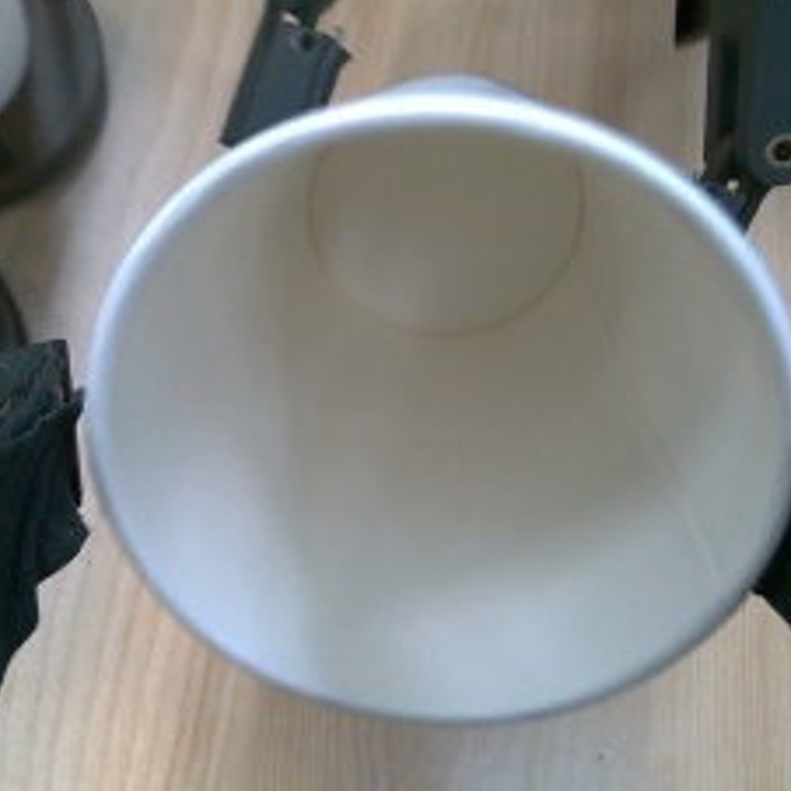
For my lab report, what is the width of the cup located at x=446, y=421 (cm)? Roughly is fine.

~7 cm

What's the range from the camera to the cup located at x=446, y=421 (cm)? Roughly is fine.

~13 cm

